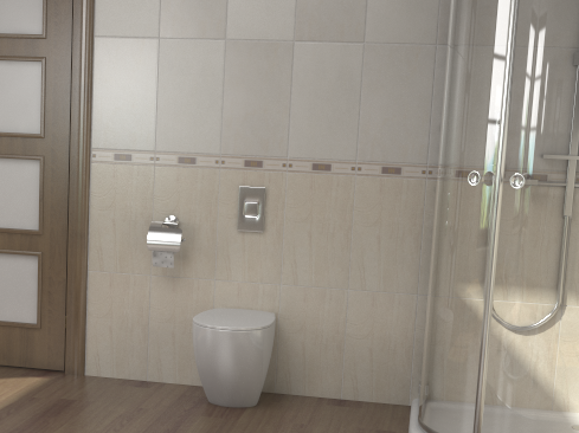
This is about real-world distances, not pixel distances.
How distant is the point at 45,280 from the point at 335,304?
4.51 ft

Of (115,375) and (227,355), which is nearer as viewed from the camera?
(227,355)

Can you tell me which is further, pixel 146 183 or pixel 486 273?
pixel 146 183

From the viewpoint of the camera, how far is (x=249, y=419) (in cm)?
429

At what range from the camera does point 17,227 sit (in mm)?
4911

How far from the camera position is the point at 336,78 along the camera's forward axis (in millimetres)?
4634

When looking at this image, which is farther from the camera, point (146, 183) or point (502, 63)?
point (146, 183)

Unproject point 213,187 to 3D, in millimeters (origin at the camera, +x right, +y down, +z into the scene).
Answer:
(-342, -130, 4740)

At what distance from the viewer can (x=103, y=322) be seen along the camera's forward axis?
15.9 ft

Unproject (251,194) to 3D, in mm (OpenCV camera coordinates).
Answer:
(-171, -96, 4711)

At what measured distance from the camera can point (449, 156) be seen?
13.1 ft

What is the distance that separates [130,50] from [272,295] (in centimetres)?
127

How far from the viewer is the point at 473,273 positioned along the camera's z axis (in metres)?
3.86

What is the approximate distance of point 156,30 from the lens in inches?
186

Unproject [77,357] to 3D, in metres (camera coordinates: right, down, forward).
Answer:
(-1.00, 0.67, 4.86)

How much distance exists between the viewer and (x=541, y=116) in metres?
3.70

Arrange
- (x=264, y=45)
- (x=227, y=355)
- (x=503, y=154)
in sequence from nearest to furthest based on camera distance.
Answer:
(x=503, y=154)
(x=227, y=355)
(x=264, y=45)

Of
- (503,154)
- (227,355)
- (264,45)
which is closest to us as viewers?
(503,154)

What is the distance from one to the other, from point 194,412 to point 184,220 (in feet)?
2.99

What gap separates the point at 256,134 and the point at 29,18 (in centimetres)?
119

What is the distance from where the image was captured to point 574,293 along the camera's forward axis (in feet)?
12.2

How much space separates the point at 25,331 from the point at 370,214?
1.73 m

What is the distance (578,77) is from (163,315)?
213 cm
